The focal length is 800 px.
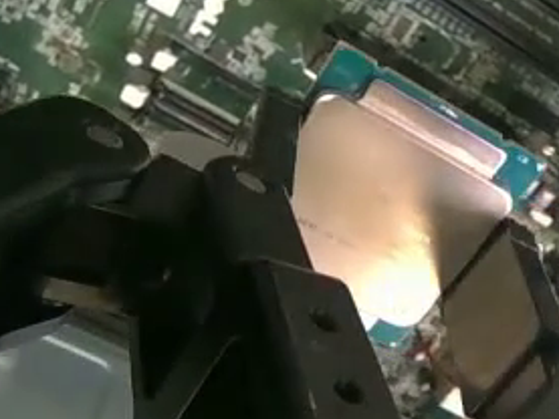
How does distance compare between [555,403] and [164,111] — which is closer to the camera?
[555,403]

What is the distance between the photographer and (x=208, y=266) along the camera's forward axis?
0.10m

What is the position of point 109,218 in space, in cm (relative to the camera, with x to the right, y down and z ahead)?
(-2.1, 0.1, 10.2)

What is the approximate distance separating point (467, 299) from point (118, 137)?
74 mm

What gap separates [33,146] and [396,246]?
2.89 inches

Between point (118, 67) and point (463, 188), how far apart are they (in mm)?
237

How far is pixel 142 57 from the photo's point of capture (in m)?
0.34

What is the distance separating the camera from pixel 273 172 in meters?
0.12

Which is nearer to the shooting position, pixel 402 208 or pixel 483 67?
pixel 402 208

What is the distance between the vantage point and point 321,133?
5.46 inches

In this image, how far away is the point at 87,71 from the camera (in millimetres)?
351

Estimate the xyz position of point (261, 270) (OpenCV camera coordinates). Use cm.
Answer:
(-0.2, 0.7, 9.0)

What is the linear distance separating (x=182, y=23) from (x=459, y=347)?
0.23m

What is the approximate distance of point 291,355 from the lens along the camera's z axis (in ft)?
0.26

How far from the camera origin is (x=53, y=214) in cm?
9.7

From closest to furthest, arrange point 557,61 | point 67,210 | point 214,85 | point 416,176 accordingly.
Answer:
point 67,210 → point 416,176 → point 557,61 → point 214,85

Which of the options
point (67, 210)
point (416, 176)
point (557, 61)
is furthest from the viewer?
point (557, 61)

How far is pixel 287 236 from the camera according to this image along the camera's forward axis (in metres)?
0.10

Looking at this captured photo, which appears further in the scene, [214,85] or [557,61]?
[214,85]

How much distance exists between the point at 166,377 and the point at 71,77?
27.6 centimetres

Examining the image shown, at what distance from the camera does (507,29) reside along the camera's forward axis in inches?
12.66

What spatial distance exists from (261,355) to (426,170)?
2.71 inches

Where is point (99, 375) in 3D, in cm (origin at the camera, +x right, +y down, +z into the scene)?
(-9.1, 8.5, 41.8)
